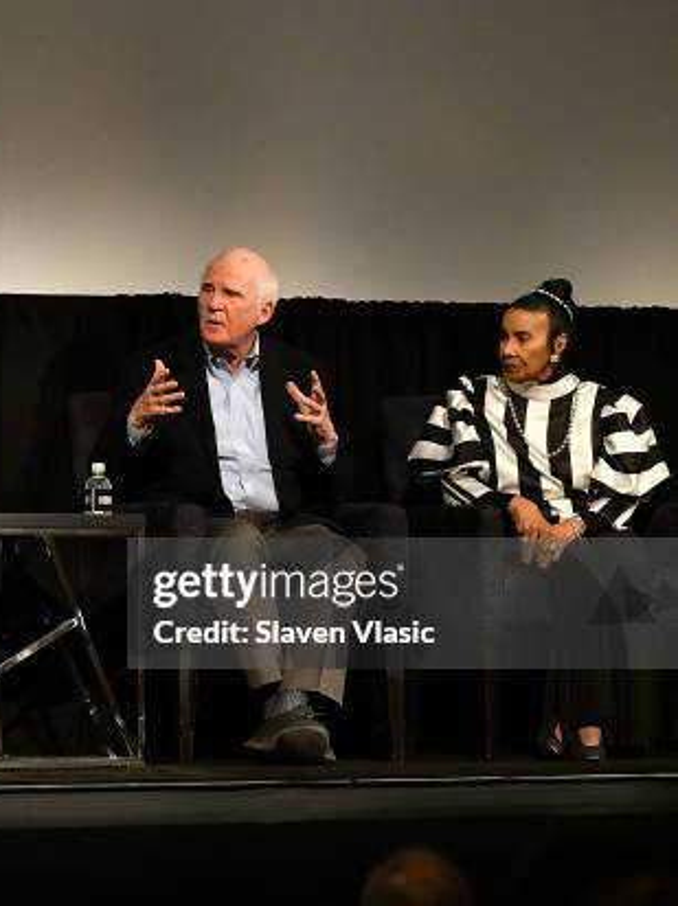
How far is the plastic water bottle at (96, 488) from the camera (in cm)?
838.3
